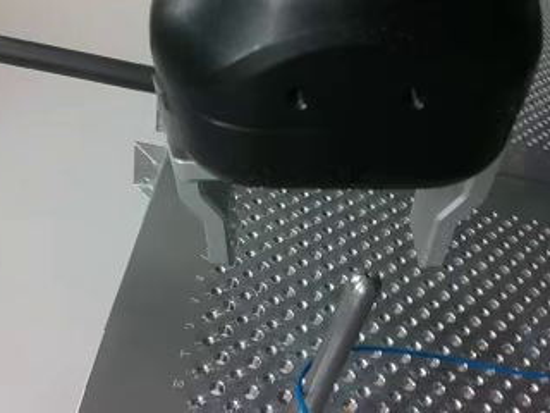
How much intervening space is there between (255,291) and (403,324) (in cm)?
10.7

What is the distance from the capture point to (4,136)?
461mm

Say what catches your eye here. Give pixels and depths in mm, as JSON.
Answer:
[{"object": "upright post", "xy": [341, 331], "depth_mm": 190}]

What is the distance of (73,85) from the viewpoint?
55.8cm

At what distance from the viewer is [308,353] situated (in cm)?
33.3

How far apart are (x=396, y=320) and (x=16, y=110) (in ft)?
1.278

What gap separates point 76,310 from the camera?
0.338 meters

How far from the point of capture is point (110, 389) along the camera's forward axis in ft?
0.960

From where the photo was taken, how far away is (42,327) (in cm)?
32.4

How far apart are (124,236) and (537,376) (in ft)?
1.019

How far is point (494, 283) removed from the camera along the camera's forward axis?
41.3cm

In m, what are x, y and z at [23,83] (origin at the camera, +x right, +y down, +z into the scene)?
(-0.252, -0.123, 0.538)

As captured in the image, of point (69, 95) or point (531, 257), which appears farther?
point (69, 95)

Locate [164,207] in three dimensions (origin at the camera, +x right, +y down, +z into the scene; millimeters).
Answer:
(-86, 1, 407)

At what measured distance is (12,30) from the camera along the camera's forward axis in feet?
2.007

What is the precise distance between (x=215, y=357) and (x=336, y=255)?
5.12 inches

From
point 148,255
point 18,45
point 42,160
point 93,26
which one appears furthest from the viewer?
point 93,26

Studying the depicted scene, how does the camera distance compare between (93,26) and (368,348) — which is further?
(93,26)
